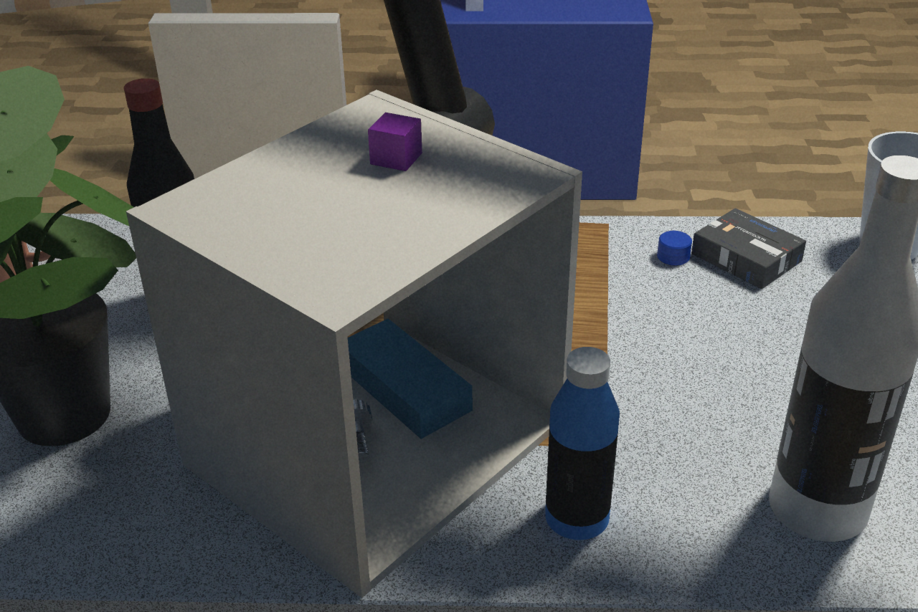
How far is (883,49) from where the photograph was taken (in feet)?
11.150

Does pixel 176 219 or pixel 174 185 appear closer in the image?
pixel 176 219

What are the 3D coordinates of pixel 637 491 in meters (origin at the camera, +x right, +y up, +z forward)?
(0.141, -0.147, 0.886)

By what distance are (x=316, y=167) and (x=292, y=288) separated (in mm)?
151

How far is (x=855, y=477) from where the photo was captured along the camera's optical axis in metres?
0.802

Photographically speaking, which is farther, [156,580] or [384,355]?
[384,355]

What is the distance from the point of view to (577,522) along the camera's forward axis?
83.5 centimetres

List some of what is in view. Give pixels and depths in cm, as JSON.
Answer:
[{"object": "cylinder", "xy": [674, 248], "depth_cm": 112.3}, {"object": "box", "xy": [748, 248], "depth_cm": 111.2}]

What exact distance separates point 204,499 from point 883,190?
21.69 inches

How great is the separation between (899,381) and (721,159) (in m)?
2.195

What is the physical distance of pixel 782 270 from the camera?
111.5cm

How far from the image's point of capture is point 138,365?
102.0 cm

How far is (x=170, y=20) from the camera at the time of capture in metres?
2.506

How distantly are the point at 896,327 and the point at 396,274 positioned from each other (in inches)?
12.89

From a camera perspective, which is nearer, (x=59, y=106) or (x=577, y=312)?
(x=59, y=106)

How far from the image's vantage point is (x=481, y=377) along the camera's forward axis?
0.986 meters

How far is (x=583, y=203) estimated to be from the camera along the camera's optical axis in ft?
8.881

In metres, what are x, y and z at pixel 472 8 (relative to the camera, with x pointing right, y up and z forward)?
(0.030, 0.665, 2.502)
